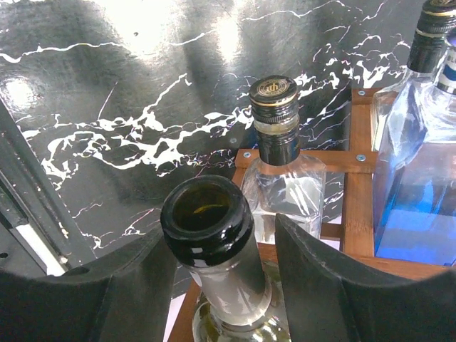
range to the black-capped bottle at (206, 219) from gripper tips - 3.7 cm
